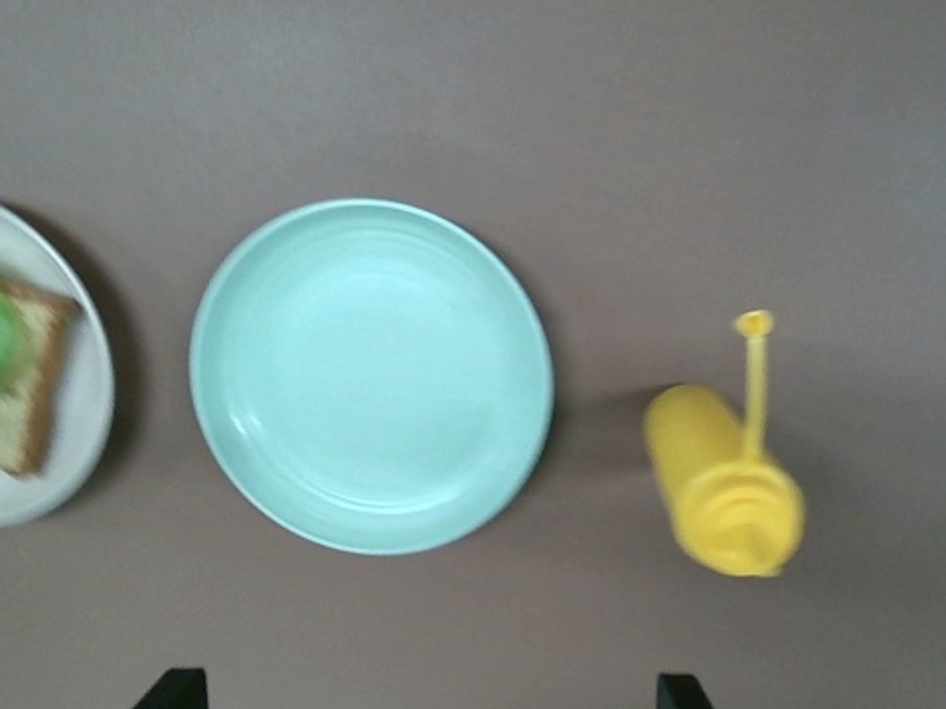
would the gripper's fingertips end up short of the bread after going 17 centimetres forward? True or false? true
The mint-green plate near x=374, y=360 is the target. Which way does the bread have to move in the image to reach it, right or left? right
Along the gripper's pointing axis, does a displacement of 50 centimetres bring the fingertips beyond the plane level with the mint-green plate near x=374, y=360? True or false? true
